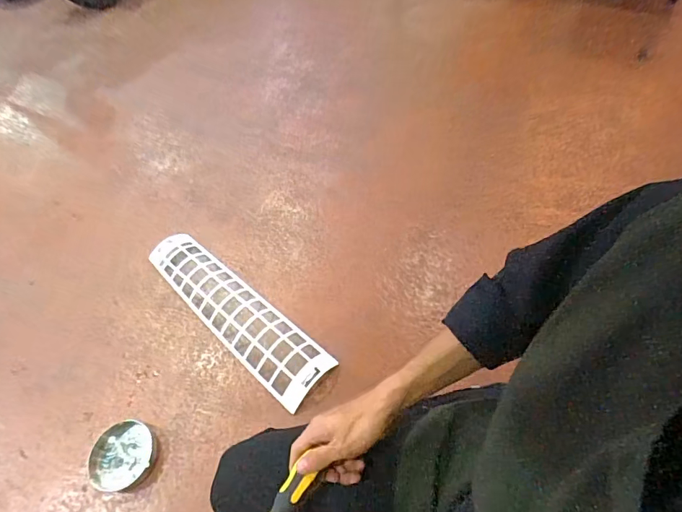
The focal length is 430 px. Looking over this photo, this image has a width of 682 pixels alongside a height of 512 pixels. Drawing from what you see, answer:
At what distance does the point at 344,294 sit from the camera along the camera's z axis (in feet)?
3.242

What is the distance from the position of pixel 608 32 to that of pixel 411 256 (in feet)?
3.400

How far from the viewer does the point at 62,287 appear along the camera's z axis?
3.576ft

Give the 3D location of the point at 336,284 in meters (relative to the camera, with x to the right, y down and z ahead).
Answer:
(-0.010, 0.065, 0.999)

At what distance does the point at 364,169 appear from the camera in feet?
4.150

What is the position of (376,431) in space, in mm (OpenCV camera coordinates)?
(38, 187, 462)

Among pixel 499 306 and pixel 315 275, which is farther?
pixel 315 275

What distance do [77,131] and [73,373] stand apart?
93.7 centimetres

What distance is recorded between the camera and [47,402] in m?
0.902

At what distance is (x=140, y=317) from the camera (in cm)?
100.5

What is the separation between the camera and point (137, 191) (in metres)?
1.248

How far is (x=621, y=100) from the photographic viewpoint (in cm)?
117.1

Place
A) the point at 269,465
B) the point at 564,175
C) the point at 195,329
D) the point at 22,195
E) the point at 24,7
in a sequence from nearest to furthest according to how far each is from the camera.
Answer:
1. the point at 269,465
2. the point at 195,329
3. the point at 564,175
4. the point at 22,195
5. the point at 24,7

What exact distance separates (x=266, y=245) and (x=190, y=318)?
24.8 centimetres

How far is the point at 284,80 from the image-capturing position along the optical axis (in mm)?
1434

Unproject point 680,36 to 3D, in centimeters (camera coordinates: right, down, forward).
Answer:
(109.9, -70.9, 138.9)

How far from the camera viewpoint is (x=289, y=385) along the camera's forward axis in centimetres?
84.3

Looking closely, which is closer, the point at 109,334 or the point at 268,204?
the point at 109,334

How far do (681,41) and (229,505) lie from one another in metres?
1.827

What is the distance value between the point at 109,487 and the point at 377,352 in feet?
1.798

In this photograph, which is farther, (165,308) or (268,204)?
(268,204)

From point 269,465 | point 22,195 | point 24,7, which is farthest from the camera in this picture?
point 24,7

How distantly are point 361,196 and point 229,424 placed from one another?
2.177 feet
